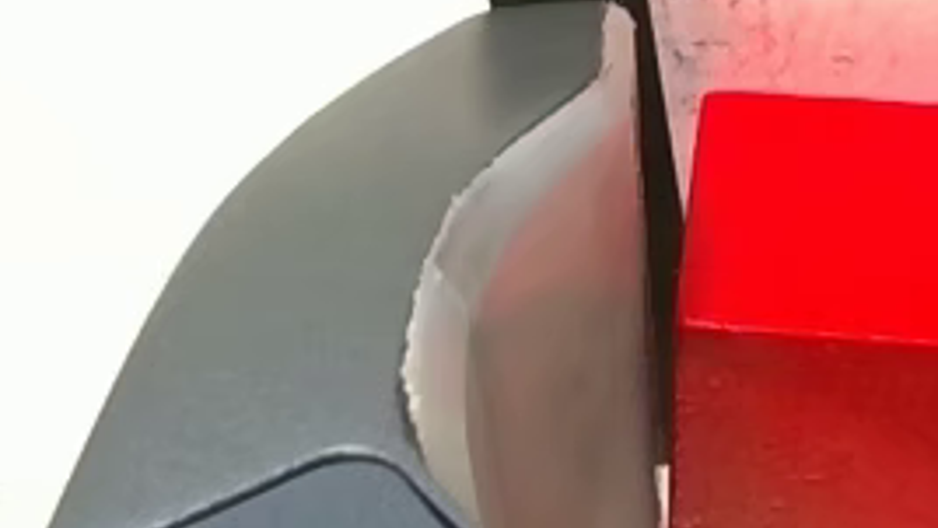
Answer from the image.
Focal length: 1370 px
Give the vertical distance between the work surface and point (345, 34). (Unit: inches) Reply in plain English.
Its height is 0.0 in.
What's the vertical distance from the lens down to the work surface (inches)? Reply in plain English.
The camera is at 5.2 in.
